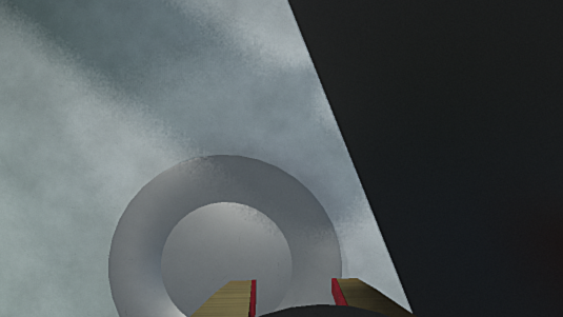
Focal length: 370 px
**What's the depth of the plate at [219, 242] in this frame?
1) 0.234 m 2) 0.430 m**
2

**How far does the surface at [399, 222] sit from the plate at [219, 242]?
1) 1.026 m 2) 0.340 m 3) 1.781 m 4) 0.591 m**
1

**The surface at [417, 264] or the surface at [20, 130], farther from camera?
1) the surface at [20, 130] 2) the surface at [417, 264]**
2

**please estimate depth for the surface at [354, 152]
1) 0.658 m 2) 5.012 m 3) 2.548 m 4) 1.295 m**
4

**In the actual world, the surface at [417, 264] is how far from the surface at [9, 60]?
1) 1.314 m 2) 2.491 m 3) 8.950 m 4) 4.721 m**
1

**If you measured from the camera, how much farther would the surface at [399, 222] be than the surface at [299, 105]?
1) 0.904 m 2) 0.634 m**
1

